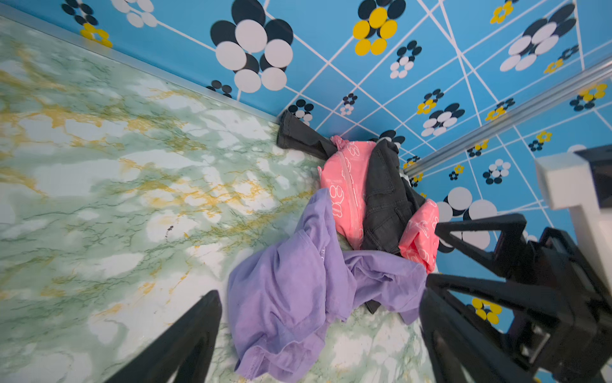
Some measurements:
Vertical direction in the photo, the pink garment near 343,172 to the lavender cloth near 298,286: down.
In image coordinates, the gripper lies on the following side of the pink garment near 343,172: left.
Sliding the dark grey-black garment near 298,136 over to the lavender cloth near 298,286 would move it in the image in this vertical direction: down.
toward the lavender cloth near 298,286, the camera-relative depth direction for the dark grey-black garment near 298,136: closer
